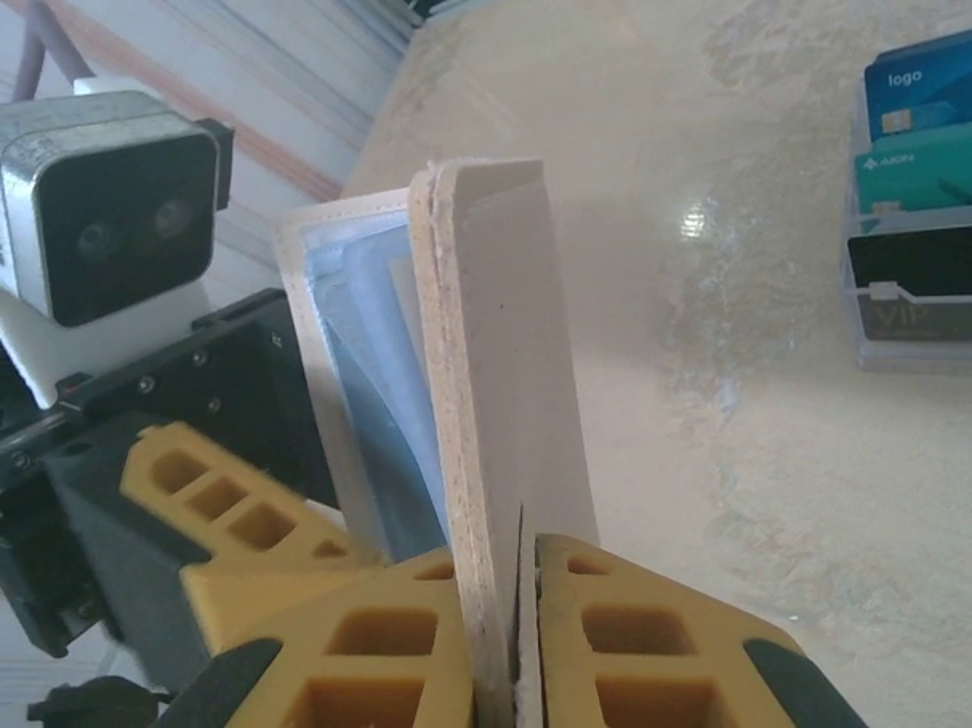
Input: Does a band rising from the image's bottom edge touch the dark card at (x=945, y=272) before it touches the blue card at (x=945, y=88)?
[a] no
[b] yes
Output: b
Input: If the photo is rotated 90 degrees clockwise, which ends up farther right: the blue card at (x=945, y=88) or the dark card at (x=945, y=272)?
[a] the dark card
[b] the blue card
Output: b
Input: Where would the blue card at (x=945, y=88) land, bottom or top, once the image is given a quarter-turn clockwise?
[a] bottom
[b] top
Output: a
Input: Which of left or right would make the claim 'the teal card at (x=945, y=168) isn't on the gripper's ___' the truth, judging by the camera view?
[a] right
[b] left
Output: b
